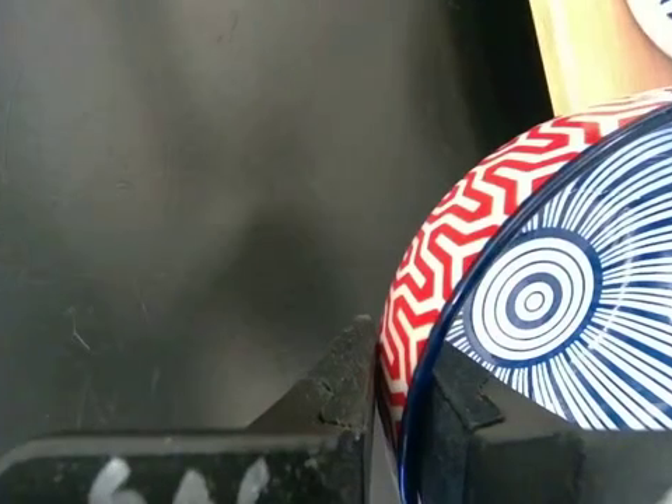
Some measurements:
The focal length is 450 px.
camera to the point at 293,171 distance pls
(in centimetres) 22.0 centimetres
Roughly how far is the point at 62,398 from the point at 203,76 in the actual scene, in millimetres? 149 millimetres
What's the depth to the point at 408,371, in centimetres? 8.1 centimetres
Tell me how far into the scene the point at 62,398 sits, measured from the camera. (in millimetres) 181 millimetres
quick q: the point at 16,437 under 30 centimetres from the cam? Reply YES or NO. YES
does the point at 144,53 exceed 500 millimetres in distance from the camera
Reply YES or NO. NO
